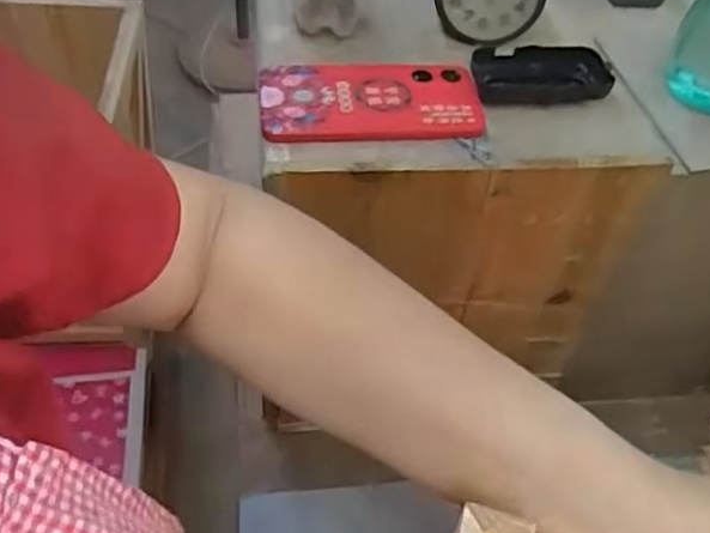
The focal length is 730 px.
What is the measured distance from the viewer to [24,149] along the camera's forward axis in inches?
8.02

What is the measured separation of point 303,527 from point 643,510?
50.2cm

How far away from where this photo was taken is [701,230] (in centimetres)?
59.5

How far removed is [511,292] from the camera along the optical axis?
0.619 metres

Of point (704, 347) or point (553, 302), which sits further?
point (704, 347)

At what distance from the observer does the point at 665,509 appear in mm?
266

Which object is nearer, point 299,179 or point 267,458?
point 299,179

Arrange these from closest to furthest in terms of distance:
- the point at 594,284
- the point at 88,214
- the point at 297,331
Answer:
1. the point at 88,214
2. the point at 297,331
3. the point at 594,284

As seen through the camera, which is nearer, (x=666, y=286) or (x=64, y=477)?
(x=64, y=477)

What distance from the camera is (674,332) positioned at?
735mm

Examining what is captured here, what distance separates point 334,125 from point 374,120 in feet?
0.099

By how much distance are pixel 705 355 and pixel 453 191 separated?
0.431m

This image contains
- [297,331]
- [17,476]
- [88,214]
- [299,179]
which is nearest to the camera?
[17,476]

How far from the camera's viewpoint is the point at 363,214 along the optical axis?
51.8 cm

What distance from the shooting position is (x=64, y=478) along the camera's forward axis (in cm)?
20.7

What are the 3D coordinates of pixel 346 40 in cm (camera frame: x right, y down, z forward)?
(-0.7, -19.4, 60.5)

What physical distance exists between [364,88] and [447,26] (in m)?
0.128

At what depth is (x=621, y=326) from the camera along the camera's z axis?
2.362 feet

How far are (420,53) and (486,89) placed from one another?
0.248 ft

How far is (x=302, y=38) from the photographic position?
607mm

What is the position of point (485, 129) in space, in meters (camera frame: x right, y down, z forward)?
(0.100, -0.104, 0.540)

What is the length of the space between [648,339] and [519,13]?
1.182 ft

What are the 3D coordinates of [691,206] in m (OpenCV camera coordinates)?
(0.268, -0.048, 0.566)
